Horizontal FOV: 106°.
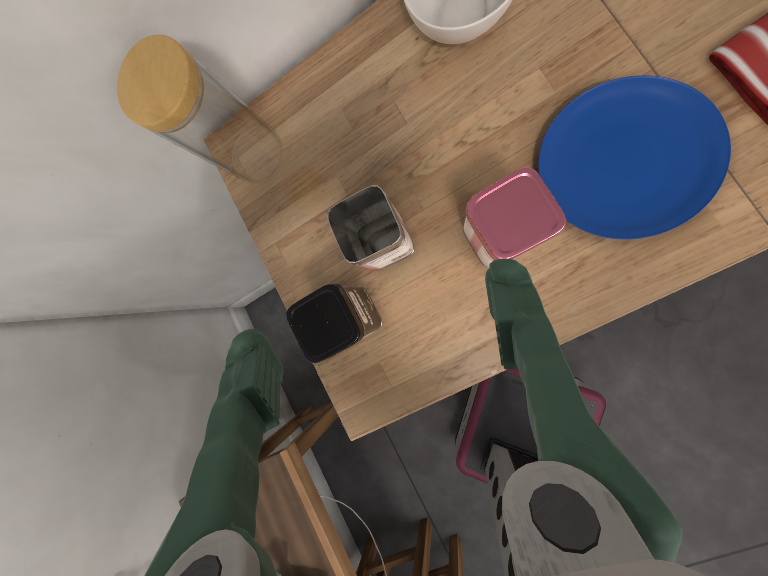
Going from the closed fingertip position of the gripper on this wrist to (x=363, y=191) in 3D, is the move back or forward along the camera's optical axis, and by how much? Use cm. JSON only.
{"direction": "forward", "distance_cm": 19.7}

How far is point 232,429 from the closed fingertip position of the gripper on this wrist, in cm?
7.0

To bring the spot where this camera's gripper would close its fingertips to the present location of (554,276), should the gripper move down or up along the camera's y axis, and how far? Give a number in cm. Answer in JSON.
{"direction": "up", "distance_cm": 3.1}

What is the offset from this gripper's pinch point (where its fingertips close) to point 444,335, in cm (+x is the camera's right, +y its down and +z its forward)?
(9.1, 5.4, 28.2)

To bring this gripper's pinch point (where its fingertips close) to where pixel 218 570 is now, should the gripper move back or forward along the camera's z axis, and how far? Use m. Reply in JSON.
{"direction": "back", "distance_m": 0.083}

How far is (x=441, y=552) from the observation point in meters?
1.26

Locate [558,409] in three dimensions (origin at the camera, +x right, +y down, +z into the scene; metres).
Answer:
(0.038, 0.027, 0.063)

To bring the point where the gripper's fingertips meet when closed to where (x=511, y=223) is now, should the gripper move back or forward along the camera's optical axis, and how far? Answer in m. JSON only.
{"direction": "forward", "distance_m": 0.155}

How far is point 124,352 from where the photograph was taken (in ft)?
2.98

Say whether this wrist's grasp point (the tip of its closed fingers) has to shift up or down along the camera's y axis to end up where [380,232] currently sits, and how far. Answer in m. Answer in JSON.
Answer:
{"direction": "up", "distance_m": 0.099}

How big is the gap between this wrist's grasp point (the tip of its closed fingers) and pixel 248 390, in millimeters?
60

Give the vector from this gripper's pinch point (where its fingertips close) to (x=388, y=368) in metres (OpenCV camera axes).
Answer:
(0.010, 0.107, 0.300)

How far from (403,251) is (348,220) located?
0.287 feet

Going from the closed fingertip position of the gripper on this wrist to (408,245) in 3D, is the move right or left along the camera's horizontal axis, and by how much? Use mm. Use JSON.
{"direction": "right", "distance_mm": 35}

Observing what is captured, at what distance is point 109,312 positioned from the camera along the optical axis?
2.986 ft

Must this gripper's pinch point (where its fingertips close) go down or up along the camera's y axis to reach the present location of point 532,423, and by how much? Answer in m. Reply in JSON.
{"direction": "down", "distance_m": 0.019}

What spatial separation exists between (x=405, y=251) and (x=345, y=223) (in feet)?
0.30

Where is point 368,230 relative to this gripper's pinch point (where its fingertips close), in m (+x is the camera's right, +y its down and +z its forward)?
(-0.021, -0.103, 0.306)

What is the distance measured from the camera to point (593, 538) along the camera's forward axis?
0.04m

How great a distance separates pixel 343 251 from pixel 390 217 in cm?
12.7
